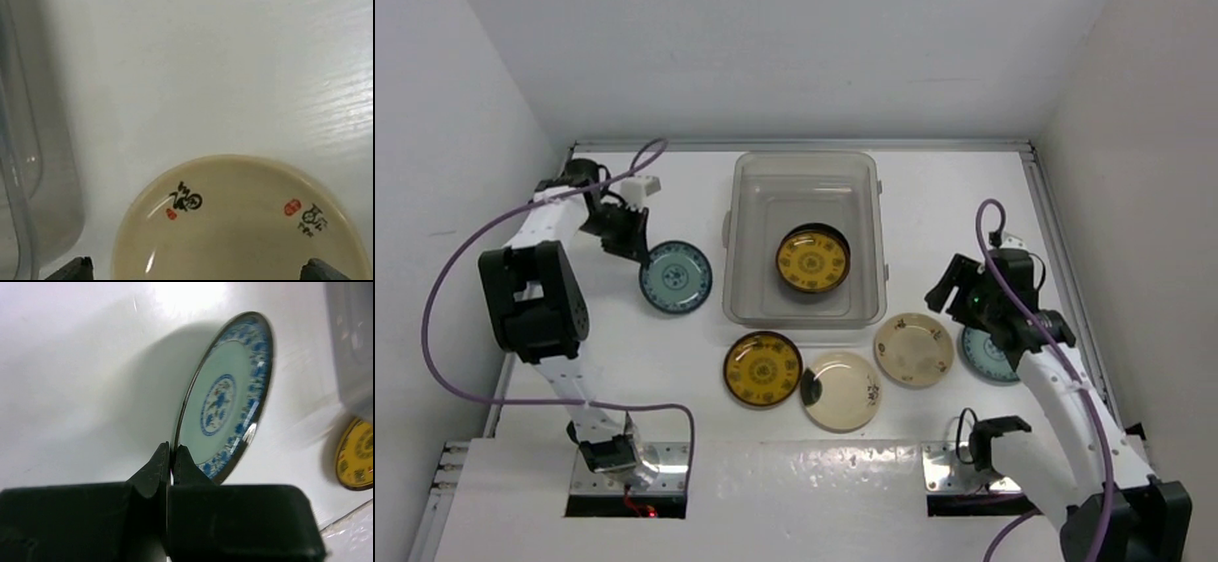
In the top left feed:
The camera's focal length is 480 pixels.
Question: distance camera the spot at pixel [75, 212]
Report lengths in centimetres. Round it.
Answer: 32

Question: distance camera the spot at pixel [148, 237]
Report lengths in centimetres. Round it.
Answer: 29

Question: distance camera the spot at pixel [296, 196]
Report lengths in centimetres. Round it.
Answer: 25

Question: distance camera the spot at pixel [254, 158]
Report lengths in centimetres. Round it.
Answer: 26

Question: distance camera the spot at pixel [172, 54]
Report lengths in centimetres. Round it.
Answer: 29

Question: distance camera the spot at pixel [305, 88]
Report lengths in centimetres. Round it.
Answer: 26

